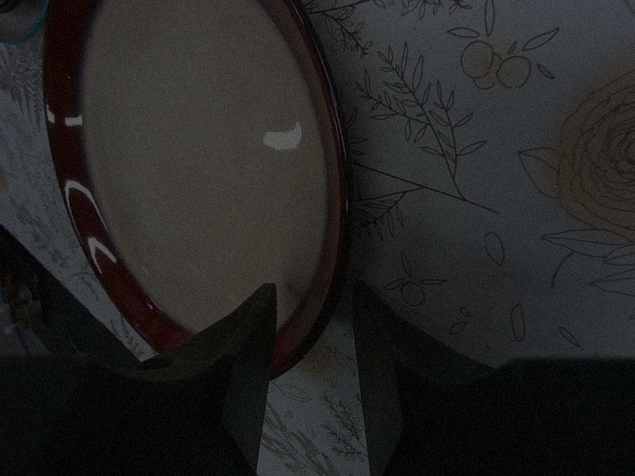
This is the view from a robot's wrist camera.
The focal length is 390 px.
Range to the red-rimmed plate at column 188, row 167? 178 millimeters.
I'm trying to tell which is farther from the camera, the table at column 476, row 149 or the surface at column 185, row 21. The surface at column 185, row 21.
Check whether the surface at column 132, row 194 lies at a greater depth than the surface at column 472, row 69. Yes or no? Yes.
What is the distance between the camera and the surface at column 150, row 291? 226 millimeters.
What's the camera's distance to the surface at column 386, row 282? 144 millimeters.
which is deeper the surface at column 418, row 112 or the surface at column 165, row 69 The surface at column 165, row 69.
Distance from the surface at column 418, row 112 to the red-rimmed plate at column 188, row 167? 107 millimeters.
